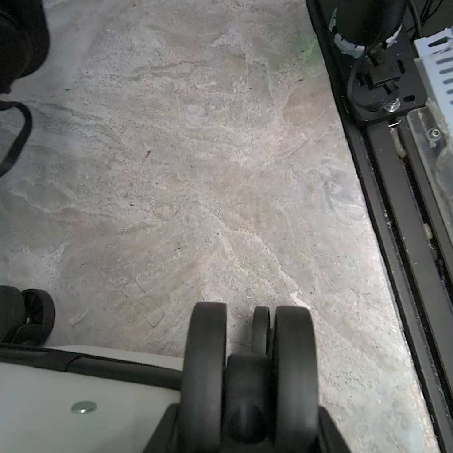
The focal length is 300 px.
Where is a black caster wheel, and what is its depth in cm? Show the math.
Pixel: (294, 346)
Edges: (277, 384), (318, 383)
Span in the image = √((318 − 277)² + (384 − 383)²) = 41 px
Real span ≈ 1.1 cm
Depth = focal length × real span / span in the image = 300 × 1.1 / 41 = 8.0 cm
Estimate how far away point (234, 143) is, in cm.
32.7
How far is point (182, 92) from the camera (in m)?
0.350
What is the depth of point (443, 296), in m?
0.264
